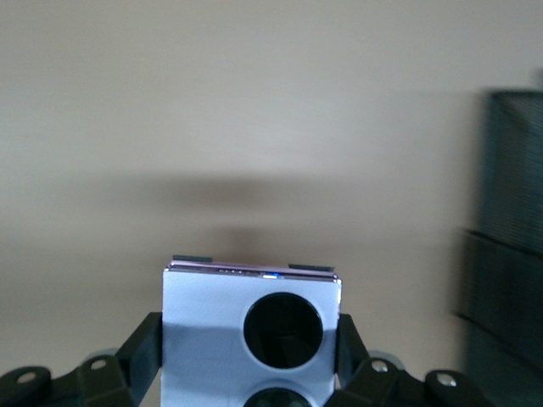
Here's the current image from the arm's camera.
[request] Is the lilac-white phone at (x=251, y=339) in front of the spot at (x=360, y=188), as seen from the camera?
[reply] yes
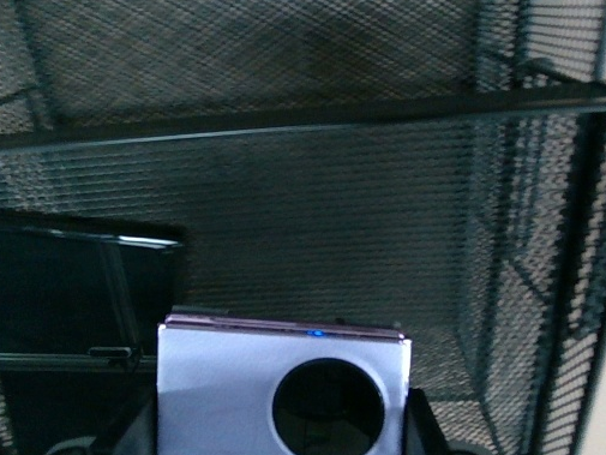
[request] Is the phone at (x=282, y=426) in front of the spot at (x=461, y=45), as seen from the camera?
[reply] yes
